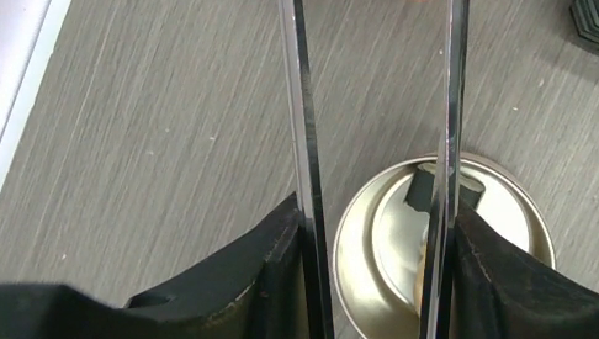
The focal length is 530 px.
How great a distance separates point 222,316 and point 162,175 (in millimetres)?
348

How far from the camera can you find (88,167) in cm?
42.3

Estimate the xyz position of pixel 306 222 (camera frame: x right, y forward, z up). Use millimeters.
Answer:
(2, 119, -12)

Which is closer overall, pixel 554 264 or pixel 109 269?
pixel 554 264

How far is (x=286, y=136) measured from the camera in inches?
14.32

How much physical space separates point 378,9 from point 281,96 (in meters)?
0.087

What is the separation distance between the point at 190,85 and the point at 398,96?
149 mm

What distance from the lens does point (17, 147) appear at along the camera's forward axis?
0.445 meters

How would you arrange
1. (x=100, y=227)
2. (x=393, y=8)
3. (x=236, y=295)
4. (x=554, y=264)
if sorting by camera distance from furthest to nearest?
(x=100, y=227) → (x=393, y=8) → (x=554, y=264) → (x=236, y=295)

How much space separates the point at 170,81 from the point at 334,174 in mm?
136

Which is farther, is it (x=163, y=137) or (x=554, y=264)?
(x=163, y=137)

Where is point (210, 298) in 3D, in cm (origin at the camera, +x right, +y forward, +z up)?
(-1.2, 7.8, -1.8)

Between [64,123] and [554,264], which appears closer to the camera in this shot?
[554,264]

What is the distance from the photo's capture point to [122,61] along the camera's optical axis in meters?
0.404

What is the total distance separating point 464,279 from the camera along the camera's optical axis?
91 millimetres

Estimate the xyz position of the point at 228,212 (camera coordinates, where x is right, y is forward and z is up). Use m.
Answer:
(-0.047, 0.385, -0.029)

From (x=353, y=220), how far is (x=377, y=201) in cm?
3.2

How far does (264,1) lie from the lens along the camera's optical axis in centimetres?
36.1

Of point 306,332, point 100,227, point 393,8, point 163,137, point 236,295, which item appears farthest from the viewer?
point 100,227

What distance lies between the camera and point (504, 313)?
6.3 cm

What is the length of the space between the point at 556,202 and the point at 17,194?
1.300ft

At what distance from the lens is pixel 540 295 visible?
0.072 meters

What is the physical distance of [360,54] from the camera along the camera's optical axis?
0.340m
